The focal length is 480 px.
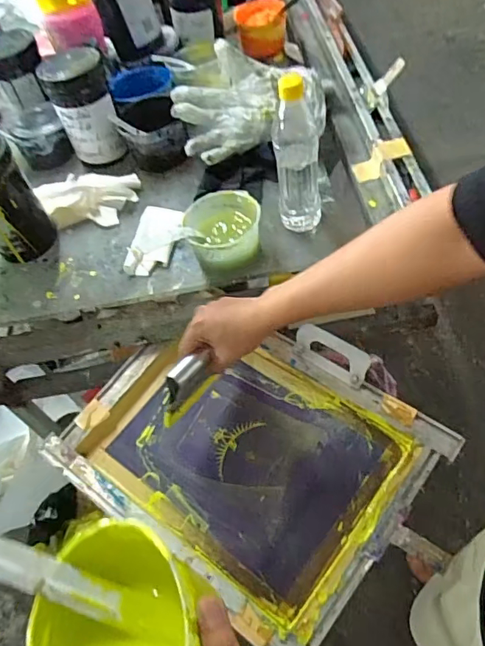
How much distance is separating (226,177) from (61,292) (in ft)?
1.12

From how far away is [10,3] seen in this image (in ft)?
5.59

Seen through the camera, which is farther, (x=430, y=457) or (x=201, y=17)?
(x=201, y=17)

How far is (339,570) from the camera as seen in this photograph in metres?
0.58

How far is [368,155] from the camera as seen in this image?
0.88 m

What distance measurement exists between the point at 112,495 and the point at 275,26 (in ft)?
3.35

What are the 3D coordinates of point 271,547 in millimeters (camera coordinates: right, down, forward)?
(39, 307, 630)

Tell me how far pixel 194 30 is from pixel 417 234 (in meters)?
0.87

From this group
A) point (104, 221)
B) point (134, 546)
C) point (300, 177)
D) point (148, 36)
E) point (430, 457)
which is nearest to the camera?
point (134, 546)

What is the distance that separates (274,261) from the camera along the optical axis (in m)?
0.75

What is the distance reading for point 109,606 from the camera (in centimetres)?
28.9

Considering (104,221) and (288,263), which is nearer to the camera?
(288,263)

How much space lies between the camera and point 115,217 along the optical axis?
2.888 ft

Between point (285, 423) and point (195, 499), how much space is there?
0.18 m

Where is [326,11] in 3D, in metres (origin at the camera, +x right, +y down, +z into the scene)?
(0.182, -0.669, 1.137)

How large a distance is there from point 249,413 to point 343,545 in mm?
237

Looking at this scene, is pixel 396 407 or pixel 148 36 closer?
pixel 396 407

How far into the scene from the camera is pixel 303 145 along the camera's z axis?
0.75 meters

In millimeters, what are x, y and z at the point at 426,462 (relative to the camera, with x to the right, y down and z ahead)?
(249, 190, 638)

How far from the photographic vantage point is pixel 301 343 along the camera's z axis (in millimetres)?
743

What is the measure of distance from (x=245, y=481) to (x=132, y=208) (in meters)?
0.52

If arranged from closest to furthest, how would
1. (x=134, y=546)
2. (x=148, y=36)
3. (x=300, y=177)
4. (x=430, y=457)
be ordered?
(x=134, y=546), (x=430, y=457), (x=300, y=177), (x=148, y=36)

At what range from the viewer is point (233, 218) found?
0.78 metres
